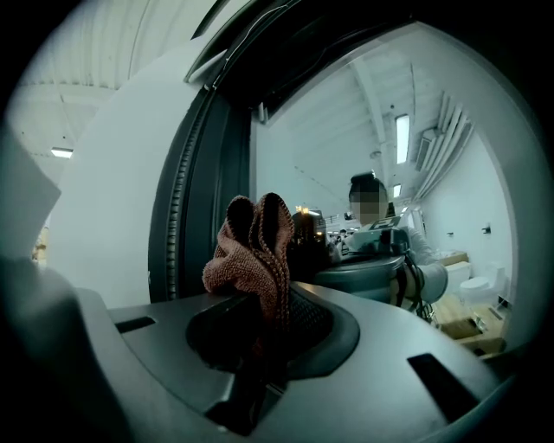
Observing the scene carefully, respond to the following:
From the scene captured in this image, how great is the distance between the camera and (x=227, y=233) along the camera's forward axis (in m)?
0.097

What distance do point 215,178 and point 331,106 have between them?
1843mm

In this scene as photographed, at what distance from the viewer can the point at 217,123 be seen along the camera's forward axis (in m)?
0.306

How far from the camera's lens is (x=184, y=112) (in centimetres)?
27.4

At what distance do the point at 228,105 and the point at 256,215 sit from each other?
0.478 m

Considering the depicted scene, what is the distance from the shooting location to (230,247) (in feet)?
0.286

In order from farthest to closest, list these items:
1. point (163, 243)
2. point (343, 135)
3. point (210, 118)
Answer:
point (343, 135), point (210, 118), point (163, 243)

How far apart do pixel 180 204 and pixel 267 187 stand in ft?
0.858

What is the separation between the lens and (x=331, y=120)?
1469 mm

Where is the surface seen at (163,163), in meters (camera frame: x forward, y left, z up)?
(0.232, 0.264, 0.130)

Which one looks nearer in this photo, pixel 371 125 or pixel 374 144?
pixel 371 125

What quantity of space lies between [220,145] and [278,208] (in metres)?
0.314

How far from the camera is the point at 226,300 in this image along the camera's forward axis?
0.063m

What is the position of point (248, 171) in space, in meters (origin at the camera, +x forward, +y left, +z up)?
(0.362, 0.082, 0.140)

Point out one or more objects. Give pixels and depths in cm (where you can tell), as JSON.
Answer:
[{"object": "glass", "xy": [364, 139]}, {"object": "cloth", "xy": [252, 246], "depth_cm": 9.2}]

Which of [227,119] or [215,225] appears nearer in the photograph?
[215,225]

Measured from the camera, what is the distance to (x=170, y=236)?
0.199m

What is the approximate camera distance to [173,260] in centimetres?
19.2
